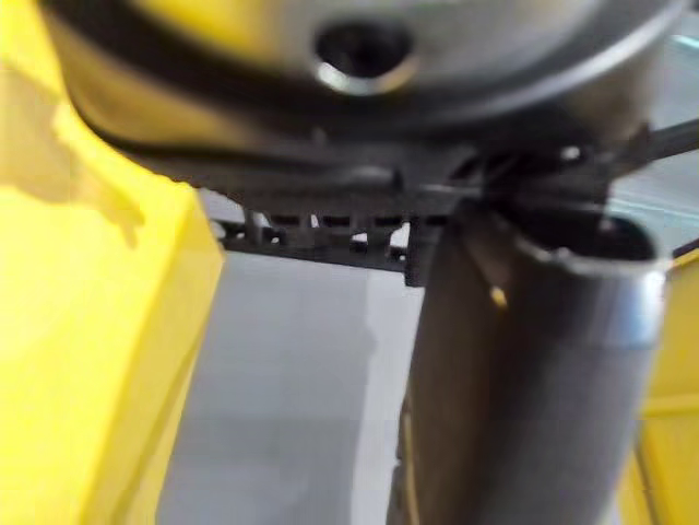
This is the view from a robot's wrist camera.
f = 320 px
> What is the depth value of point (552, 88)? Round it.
4 centimeters or so.
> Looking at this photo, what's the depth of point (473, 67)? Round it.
It's roughly 4 centimeters from the lens.
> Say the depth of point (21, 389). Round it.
It's roughly 16 centimeters from the lens.
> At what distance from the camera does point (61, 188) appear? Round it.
Close to 17 centimeters.
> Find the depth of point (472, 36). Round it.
4 centimeters, roughly.
